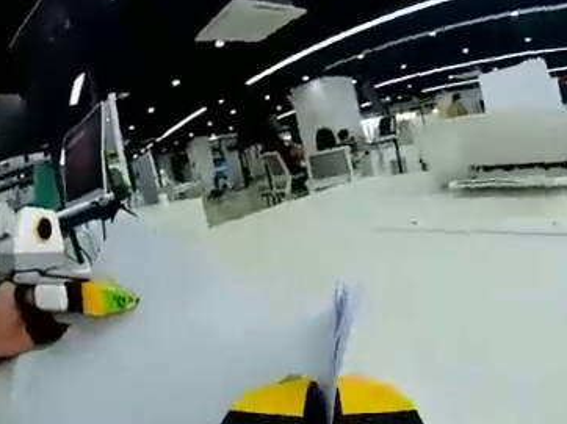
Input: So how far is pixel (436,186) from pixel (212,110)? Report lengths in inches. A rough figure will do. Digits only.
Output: 199
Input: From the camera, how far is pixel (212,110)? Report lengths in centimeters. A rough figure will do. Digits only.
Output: 521
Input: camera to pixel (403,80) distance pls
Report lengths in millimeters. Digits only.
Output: 5235
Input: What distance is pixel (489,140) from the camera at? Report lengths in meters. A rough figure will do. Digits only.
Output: 0.56
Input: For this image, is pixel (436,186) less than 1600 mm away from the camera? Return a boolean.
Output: true
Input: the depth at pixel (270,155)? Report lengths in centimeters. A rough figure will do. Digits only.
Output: 385
